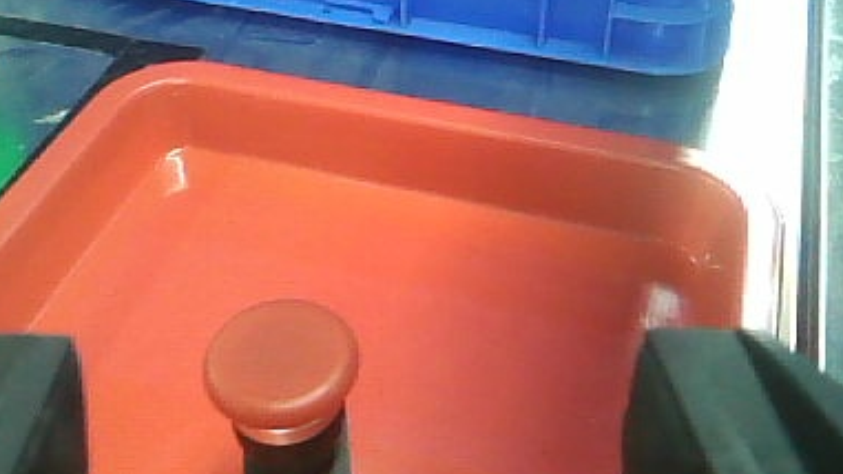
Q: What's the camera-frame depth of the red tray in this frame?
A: 39.7 cm
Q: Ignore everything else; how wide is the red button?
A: 3.6 cm
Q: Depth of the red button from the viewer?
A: 26.3 cm
